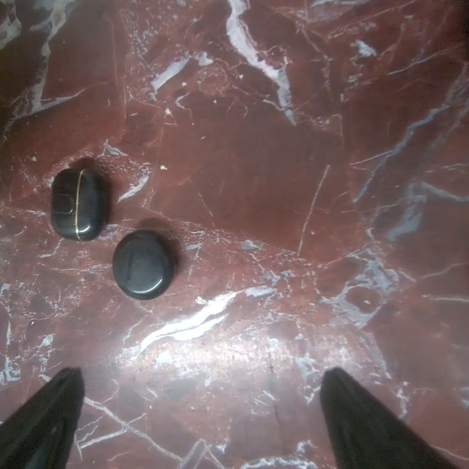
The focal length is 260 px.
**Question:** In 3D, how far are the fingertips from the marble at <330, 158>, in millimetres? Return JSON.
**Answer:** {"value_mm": 155}

